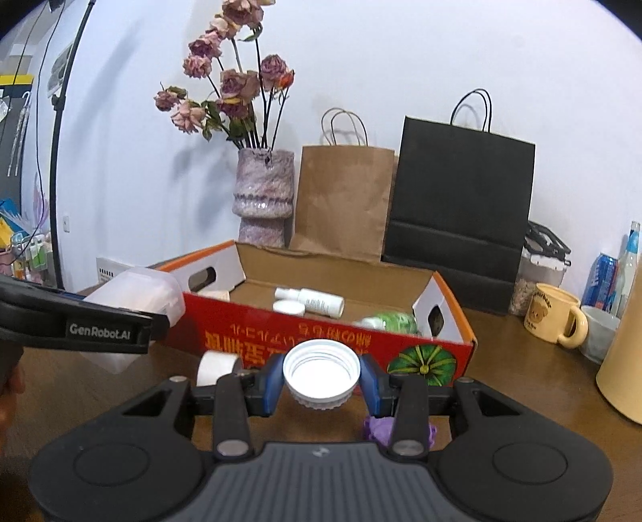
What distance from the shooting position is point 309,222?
63.3cm

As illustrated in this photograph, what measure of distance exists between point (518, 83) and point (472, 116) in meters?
0.159

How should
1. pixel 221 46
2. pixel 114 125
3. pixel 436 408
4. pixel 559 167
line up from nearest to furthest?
pixel 436 408
pixel 559 167
pixel 221 46
pixel 114 125

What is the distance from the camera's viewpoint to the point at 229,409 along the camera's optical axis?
0.073 m

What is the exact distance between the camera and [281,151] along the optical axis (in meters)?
0.564

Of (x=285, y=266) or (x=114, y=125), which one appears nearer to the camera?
(x=285, y=266)

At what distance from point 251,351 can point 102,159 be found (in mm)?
1223

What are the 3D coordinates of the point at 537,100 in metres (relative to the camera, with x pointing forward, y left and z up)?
(0.428, -0.479, 0.422)

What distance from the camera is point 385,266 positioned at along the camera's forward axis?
0.442 m

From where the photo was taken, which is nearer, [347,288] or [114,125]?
[347,288]

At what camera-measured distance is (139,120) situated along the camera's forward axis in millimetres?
784

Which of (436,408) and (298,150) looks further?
(298,150)

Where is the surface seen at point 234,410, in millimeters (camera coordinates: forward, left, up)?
(72, 23, -32)

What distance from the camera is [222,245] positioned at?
0.441 m

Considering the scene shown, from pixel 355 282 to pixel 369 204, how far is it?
0.196 meters

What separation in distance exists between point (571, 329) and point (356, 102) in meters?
0.633

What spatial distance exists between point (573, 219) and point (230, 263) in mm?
725

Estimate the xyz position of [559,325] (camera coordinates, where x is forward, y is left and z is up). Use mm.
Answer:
(378, -393, -60)

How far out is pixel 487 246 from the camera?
0.470 m

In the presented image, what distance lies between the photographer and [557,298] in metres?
0.375

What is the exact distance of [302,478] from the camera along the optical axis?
0.156 ft

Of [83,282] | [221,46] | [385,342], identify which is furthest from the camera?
[83,282]

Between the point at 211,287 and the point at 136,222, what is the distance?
75.9cm
